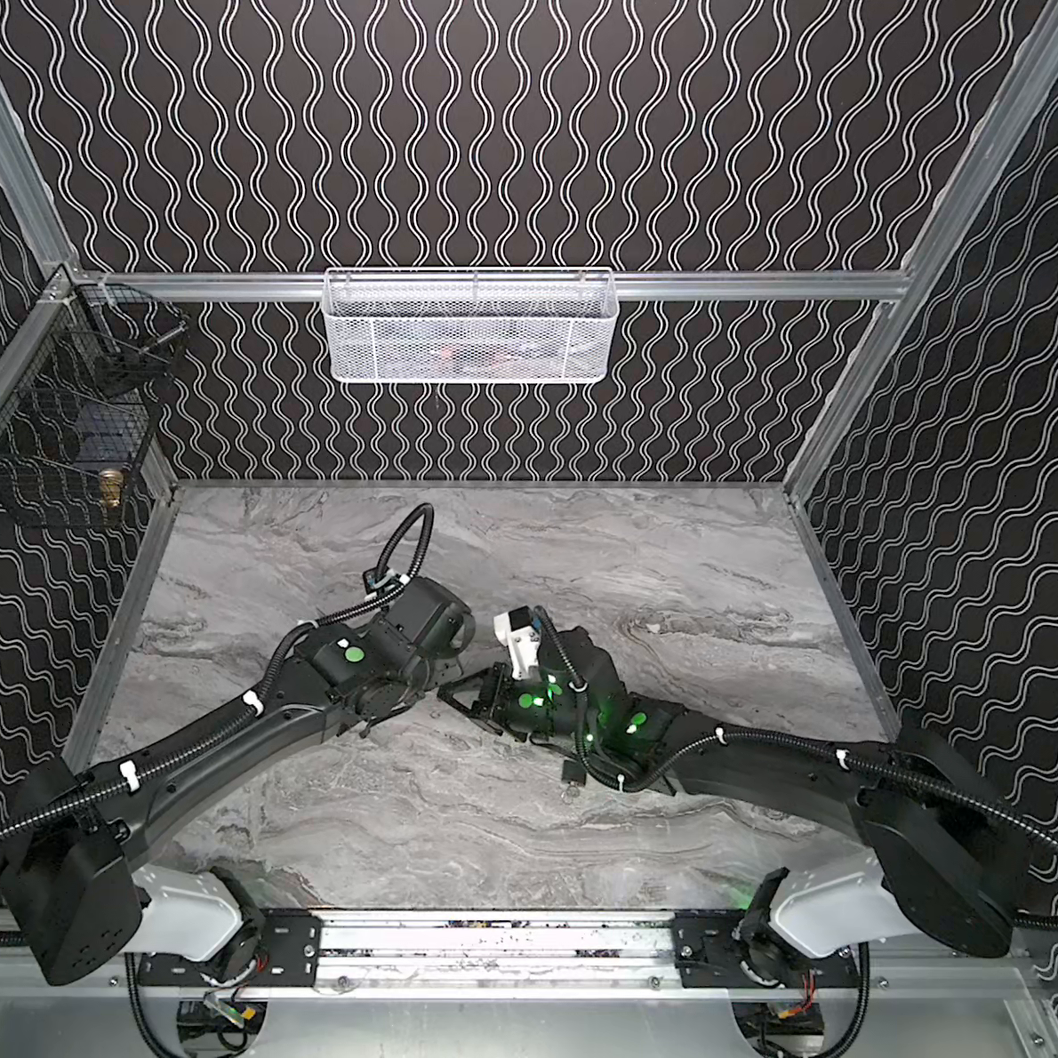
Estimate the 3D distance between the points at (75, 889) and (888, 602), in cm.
108.4
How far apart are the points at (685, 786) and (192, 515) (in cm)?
93.4
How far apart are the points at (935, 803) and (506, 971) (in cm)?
48.4
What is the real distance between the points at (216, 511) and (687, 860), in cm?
92.3
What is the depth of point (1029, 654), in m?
0.75
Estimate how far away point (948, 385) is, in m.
0.89
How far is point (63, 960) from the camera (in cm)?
41.5
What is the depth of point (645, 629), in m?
1.04
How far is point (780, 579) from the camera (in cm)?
109.3
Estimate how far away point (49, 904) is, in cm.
41.1
